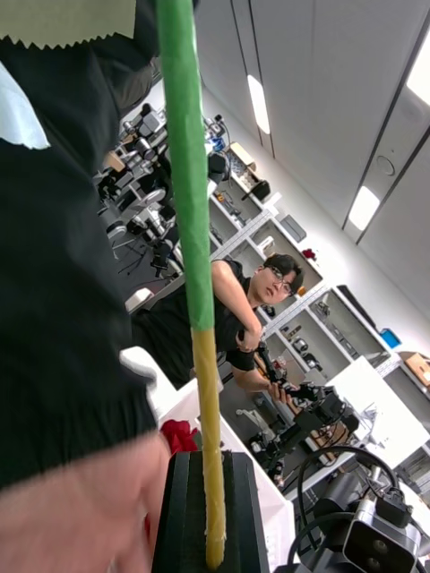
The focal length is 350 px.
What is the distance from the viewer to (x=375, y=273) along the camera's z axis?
529.3cm

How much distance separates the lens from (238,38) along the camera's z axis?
3961 mm

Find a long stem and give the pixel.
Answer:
[193,224]

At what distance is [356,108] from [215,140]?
1825 mm

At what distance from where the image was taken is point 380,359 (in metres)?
5.104

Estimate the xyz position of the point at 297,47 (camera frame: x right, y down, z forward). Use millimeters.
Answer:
(783, -2220, 3210)

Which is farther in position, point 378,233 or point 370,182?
point 378,233

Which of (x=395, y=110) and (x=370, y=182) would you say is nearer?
(x=395, y=110)

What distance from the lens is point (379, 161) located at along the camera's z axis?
3382 mm

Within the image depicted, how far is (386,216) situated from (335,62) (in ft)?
5.931

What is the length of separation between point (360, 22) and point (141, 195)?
201.1 centimetres

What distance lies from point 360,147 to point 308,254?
206.7 centimetres

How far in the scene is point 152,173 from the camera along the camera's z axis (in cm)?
209.9

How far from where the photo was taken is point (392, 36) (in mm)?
2312

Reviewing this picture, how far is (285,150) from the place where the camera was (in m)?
5.162

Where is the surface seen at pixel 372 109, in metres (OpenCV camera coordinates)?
(1.355, -1.512, 2.962)

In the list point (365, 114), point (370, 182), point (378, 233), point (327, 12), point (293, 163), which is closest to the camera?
point (327, 12)

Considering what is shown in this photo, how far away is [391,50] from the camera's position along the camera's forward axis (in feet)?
7.858
